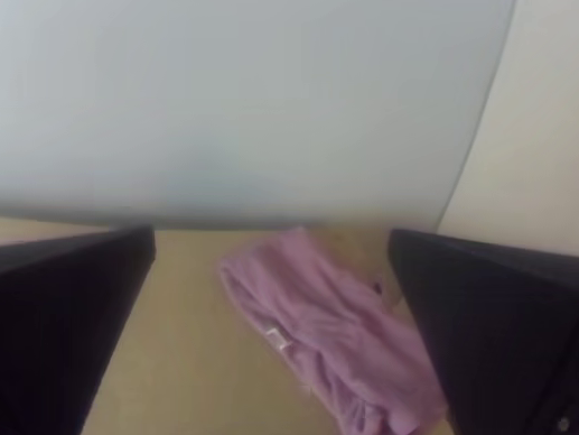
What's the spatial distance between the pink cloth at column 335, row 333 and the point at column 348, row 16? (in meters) 0.422 m or so.
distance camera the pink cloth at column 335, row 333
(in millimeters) Its depth is about 391 mm.
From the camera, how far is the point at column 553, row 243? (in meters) Close to 1.093 m.
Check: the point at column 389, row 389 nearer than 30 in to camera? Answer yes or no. yes
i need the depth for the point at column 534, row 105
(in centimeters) It's about 68.6 cm away.
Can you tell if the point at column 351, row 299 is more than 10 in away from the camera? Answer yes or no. yes
